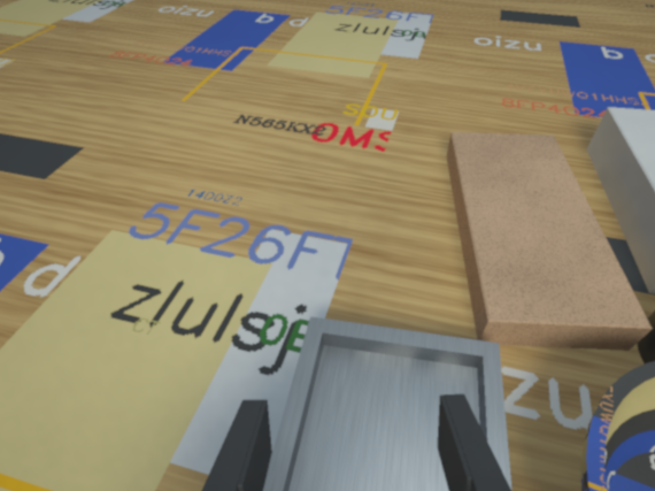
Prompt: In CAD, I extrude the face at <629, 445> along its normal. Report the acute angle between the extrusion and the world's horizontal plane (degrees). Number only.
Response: 31

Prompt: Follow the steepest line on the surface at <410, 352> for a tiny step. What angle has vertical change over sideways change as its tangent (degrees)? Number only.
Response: 88

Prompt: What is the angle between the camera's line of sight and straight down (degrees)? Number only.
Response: 42

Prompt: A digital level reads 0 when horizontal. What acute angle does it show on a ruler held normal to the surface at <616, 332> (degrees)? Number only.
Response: 1

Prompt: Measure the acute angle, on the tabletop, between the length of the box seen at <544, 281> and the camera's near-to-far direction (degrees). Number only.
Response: 9

